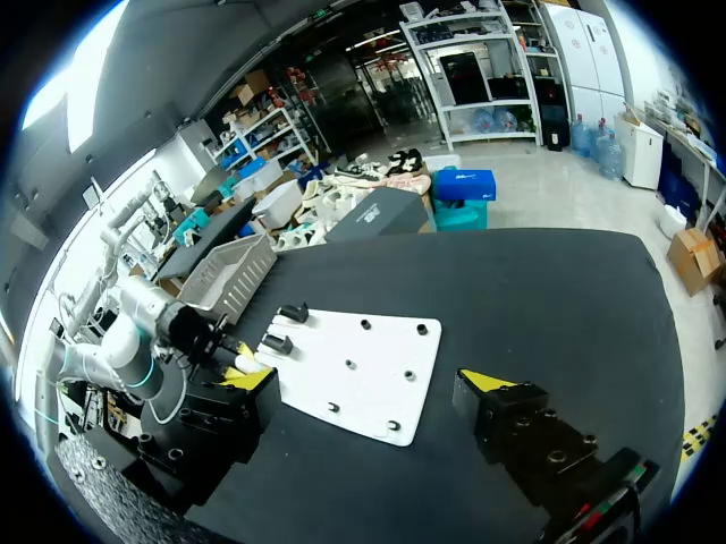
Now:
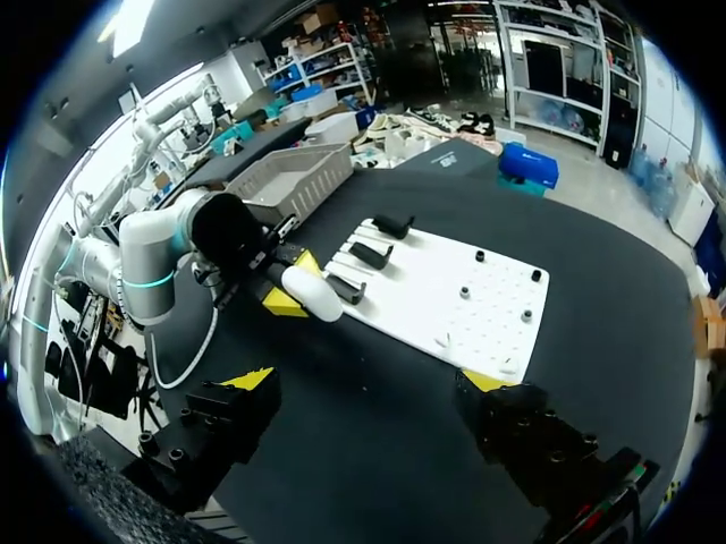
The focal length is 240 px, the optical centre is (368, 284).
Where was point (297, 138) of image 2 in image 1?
[247, 219]
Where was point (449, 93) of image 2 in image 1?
[388, 131]
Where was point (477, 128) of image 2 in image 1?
[404, 167]
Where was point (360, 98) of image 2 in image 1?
[304, 160]
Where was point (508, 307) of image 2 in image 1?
[392, 370]
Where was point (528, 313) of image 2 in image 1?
[408, 373]
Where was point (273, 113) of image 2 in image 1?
[227, 193]
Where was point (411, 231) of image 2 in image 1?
[312, 313]
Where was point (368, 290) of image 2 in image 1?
[281, 374]
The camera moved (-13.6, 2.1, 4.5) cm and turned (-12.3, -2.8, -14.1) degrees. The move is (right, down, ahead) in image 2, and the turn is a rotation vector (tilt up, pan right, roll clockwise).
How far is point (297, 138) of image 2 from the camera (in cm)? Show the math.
In image 1: (247, 219)
Lens distortion: too large to triangulate
Depth ≈ 127.4 cm
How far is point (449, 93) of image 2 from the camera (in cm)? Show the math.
In image 1: (388, 131)
Lens distortion: too large to triangulate
Depth ≈ 313.5 cm
